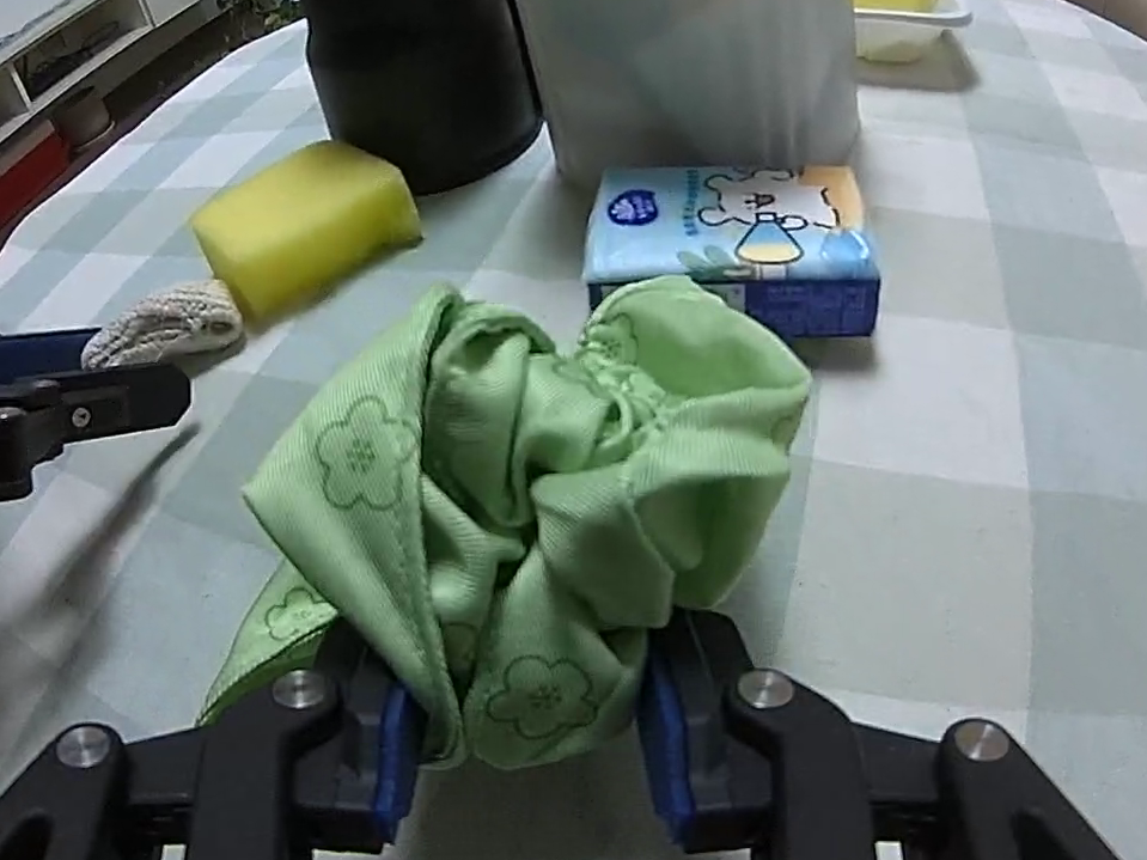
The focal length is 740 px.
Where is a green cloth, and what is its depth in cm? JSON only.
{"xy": [500, 506], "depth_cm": 9.4}
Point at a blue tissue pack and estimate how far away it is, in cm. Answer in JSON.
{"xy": [773, 242], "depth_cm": 16.9}
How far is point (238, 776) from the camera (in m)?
0.06
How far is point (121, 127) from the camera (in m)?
1.84
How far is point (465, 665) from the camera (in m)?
0.09
